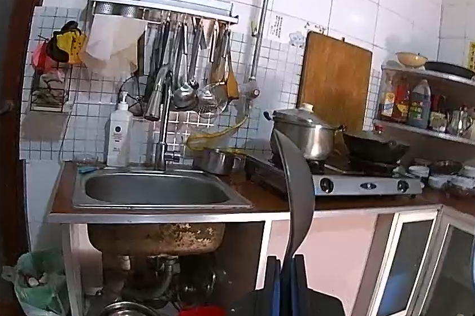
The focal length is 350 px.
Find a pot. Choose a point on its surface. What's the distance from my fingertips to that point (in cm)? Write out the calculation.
Where the fingertips would meet: at (283, 272), depth ≈ 13.1 cm
Pot: at (310, 133), depth ≈ 124.9 cm
Ahead = object depth - fingertip depth = 124.9 - 13.1 = 111.8 cm
Right of the fingertips ≈ 9.6 cm
Down from the fingertips ≈ -20.6 cm
Distance = √(ahead² + right² + down²) = √(111.8² + 9.6² + (-20.6)²) = 114.1 cm
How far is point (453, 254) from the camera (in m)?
1.451
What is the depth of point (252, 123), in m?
1.526
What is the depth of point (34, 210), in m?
1.145
